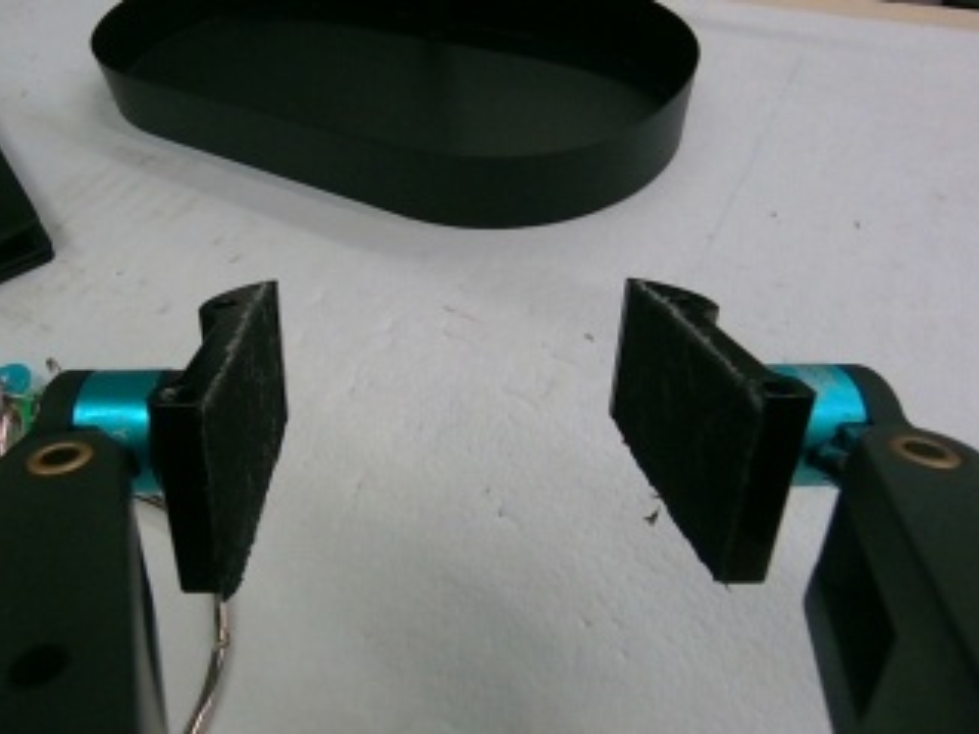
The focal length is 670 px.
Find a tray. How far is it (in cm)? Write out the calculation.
Position in the image: (466, 114)
Edges: (123, 113), (683, 113)
Size in pixels = 683 - 123 = 560 px
Physical size ≈ 24.3 cm
Distance = focal length * physical size / size in pixels = 670 * 24.3 / 560 = 29.1 cm
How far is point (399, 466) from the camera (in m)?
0.176
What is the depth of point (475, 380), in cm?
19.5
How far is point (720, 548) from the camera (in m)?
0.085
